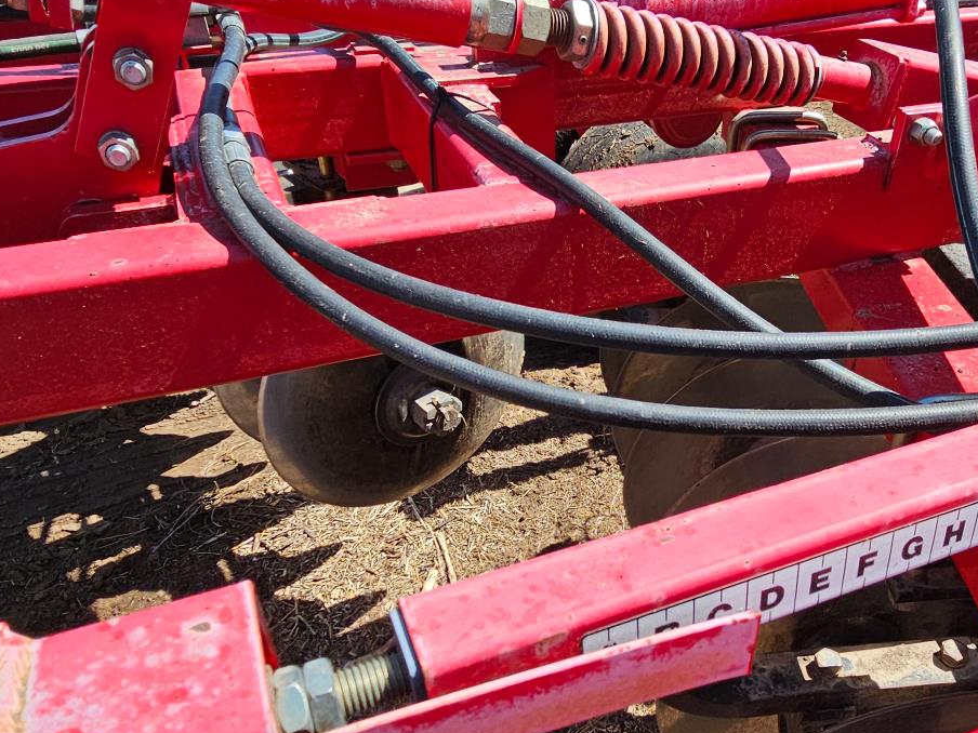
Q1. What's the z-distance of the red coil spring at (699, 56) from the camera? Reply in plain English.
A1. The camera sees the red coil spring at (699, 56) at a depth of 46.7 inches.

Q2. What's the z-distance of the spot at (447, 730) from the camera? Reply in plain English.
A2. The camera sees the spot at (447, 730) at a depth of 26.6 inches.

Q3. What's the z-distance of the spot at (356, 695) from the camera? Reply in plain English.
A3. The camera sees the spot at (356, 695) at a depth of 26.4 inches.

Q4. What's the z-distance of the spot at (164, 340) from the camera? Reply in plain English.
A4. The camera sees the spot at (164, 340) at a depth of 38.6 inches.

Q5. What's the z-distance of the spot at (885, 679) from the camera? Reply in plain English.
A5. The camera sees the spot at (885, 679) at a depth of 47.1 inches.

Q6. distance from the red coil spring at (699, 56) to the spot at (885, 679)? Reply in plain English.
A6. The distance from the red coil spring at (699, 56) to the spot at (885, 679) is 25.7 inches.

